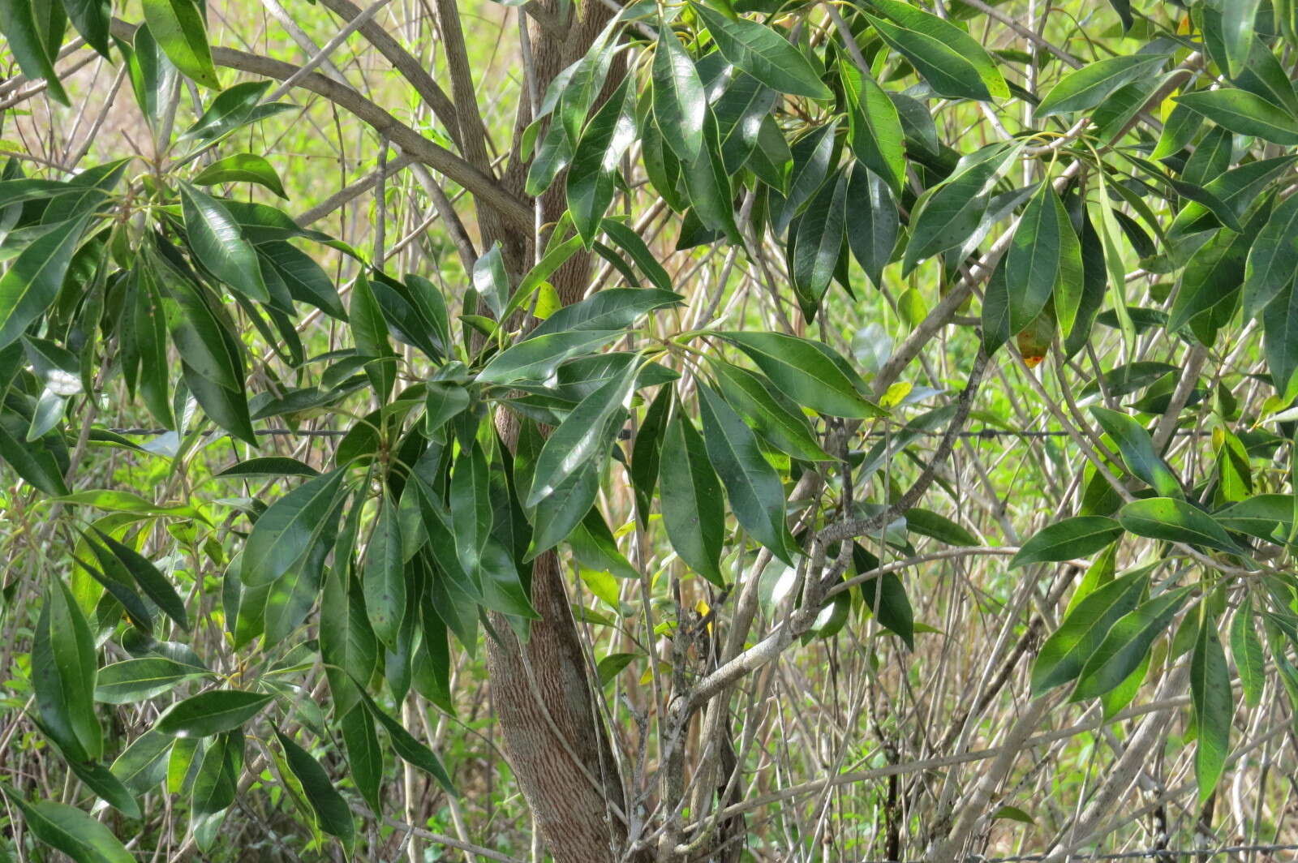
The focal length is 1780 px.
- the green leaf at pixel (1210, 707) width, estimated: 0.1 feet
- max dimension of the young light green leaf at pixel (384, 575): 0.3 feet
- the green leaf at pixel (1210, 707) real-world length: 0.4 feet
- width across the young light green leaf at pixel (384, 575): 0.1 feet
- the young light green leaf at pixel (384, 575) camera range: 4.1 feet
